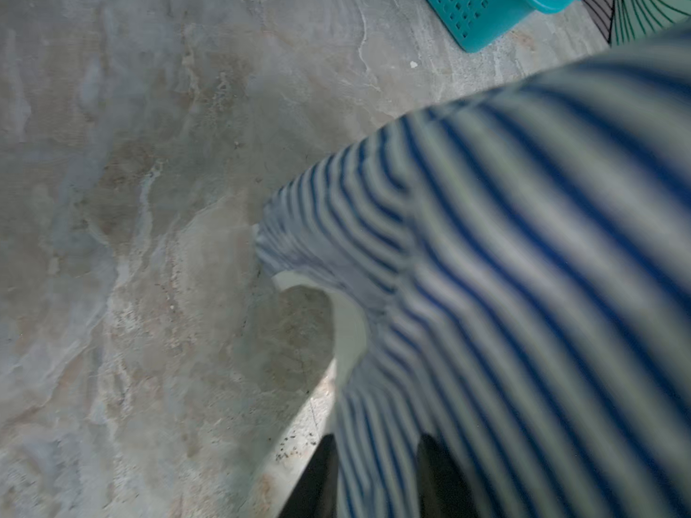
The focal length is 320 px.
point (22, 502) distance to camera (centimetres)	21.7
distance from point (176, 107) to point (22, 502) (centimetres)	27.1
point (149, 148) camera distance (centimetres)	26.6
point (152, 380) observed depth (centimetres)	24.2
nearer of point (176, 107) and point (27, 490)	point (27, 490)
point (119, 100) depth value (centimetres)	26.6
